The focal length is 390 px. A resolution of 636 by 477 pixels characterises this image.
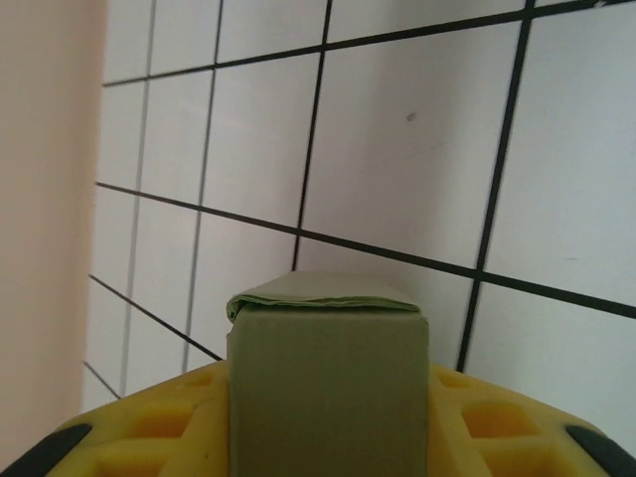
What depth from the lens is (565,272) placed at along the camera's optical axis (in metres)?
0.137

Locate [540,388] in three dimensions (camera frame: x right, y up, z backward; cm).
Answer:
(8.2, -5.4, -14.3)

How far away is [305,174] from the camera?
8.59 inches

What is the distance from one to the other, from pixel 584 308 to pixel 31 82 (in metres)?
0.482

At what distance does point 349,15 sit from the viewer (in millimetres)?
198

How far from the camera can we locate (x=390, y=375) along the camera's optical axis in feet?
0.225

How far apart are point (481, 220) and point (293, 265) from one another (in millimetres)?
106

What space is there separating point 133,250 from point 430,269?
0.285 meters

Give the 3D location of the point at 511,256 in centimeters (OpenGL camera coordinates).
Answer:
(7.4, -0.6, -14.9)

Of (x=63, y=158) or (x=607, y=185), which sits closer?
(x=607, y=185)

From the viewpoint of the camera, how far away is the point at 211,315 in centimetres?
27.8

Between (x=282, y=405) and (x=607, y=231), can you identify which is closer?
(x=282, y=405)

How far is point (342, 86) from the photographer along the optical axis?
7.92 inches

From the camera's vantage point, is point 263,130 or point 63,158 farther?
point 63,158

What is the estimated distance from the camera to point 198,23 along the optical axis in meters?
0.286

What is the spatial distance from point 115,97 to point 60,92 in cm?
7.3

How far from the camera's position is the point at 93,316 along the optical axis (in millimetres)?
418

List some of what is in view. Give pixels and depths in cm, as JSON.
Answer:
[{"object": "paper box", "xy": [328, 344], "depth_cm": 7.1}]
